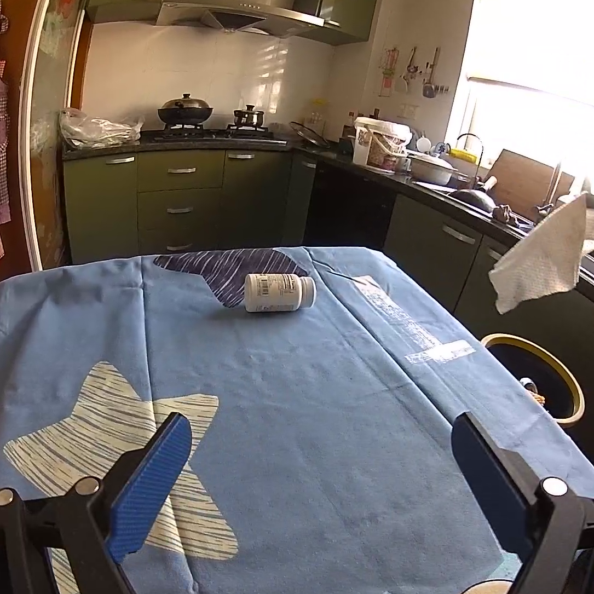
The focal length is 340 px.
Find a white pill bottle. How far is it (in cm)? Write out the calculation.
Position in the image: (280, 293)
Edges: (279, 273), (279, 312)
Size in the image = 312 - 273 = 39 px
Real size ≈ 4.7 cm
Distance from the camera = focal length · real size / size in the image = 340 · 4.7 / 39 = 41.0 cm
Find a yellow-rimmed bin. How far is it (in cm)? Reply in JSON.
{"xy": [534, 351], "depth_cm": 57.1}
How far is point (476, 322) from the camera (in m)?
0.97
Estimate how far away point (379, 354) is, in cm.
39.0
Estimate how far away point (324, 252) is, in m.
0.56
